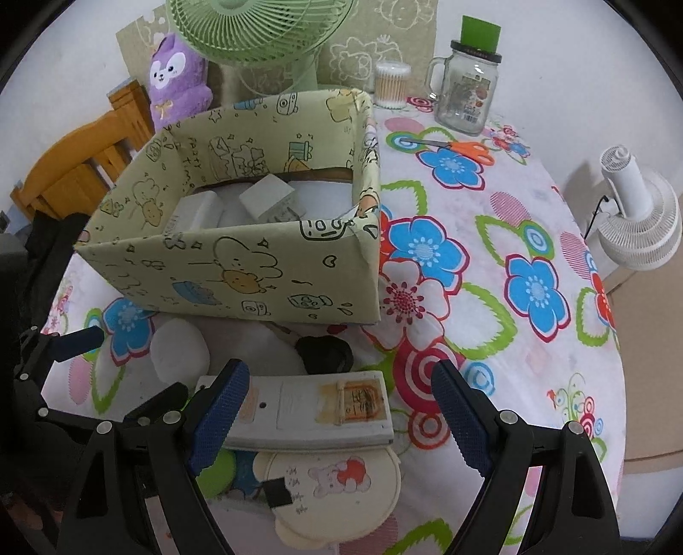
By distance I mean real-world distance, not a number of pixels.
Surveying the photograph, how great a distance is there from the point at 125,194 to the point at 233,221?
0.342 ft

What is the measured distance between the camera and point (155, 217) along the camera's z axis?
182 mm

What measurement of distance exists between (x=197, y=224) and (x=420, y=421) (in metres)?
0.220

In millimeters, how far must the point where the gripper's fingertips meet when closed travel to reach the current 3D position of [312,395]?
28

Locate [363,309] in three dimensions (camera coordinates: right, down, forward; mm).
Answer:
(13, 9, 142)

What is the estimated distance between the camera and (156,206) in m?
0.181

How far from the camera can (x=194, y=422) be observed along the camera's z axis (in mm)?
66

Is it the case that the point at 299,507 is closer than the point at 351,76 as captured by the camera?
Yes

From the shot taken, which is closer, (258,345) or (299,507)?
(299,507)

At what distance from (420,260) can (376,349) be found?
81 mm

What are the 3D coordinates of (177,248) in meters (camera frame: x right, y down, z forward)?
(-0.071, -0.019, 0.099)

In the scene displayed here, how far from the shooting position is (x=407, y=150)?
10.88 inches

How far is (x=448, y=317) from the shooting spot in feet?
0.586

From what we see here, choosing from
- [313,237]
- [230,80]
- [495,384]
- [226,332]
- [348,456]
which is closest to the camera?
[313,237]

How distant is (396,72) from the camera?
0.278 meters

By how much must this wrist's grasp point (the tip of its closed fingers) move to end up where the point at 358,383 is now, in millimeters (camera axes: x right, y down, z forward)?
(10, 15, 13)

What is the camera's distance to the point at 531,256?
20.2 cm

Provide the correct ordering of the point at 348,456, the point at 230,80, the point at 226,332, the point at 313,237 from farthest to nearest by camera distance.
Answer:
1. the point at 230,80
2. the point at 226,332
3. the point at 348,456
4. the point at 313,237

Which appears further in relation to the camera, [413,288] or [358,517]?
[413,288]

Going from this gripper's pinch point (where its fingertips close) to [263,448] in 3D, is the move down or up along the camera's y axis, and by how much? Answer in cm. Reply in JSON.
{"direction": "down", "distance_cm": 5.1}

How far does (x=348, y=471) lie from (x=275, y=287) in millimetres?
105

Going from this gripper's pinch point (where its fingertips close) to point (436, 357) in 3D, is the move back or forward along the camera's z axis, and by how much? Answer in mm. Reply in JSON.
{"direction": "forward", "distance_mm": 37}

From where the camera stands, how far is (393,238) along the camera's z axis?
21.3 centimetres

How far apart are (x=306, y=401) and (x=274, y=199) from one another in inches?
5.79

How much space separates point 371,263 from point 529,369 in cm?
15.7

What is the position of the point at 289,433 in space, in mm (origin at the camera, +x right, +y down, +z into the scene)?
(-26, 73, 121)

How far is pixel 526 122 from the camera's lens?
14.22 inches
